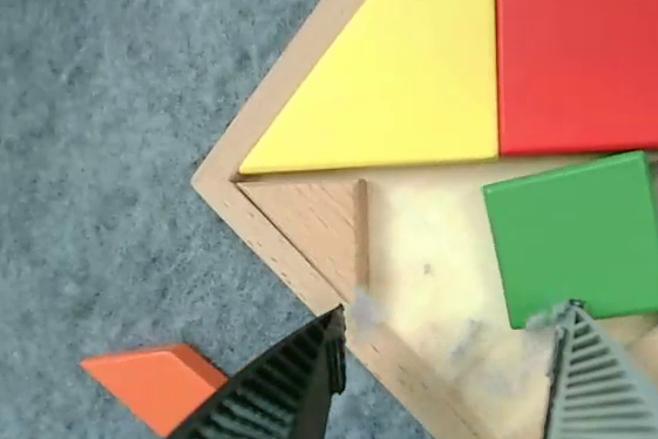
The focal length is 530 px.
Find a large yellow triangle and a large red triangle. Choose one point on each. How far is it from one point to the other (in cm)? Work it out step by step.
Large yellow triangle: pixel (399, 81), depth ≈ 12.9 cm
Large red triangle: pixel (610, 59), depth ≈ 11.5 cm
Gap in the image plane ≈ 4.5 cm
Depth gap = 12.9 - 11.5 = 1.4 cm
Straight-line distance = √(gap in the image plane² + depth gap²) = √(4.5² + 1.4²) = 4.7 cm
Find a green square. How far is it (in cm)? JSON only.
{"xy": [581, 240], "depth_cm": 12.0}
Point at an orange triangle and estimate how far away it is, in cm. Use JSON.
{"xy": [154, 379], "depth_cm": 15.9}
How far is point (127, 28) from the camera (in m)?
0.160
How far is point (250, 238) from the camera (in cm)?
14.6
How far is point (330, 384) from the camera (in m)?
0.119
